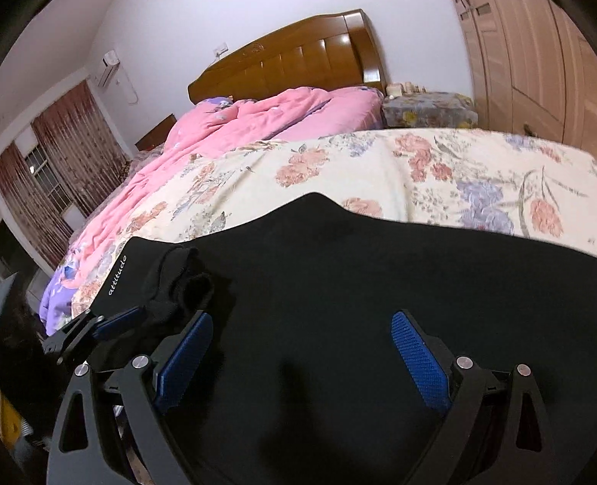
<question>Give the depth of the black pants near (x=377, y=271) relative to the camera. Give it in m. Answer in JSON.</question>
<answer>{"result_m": 0.148}</answer>
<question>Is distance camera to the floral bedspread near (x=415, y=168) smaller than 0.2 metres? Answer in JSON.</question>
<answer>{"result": false}</answer>
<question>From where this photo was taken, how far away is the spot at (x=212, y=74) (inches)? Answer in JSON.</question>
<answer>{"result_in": 64.2}</answer>
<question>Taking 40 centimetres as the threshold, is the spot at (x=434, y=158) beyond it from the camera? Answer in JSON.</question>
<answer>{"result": false}</answer>
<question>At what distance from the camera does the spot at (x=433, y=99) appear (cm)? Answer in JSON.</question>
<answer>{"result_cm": 101.0}</answer>
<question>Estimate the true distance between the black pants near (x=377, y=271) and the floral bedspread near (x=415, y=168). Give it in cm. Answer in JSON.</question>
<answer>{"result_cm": 17.4}</answer>
